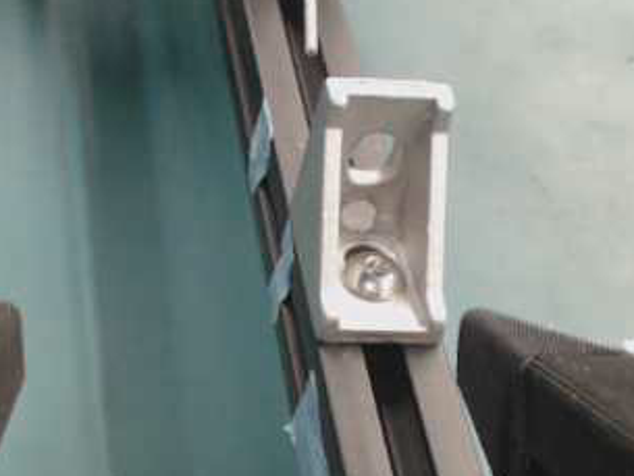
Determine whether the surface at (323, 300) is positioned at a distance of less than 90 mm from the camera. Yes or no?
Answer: No.
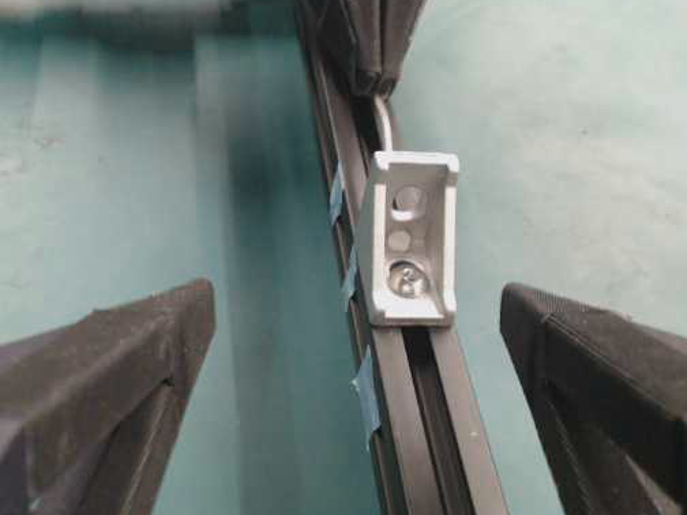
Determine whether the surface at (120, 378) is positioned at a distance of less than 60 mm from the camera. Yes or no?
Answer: No.
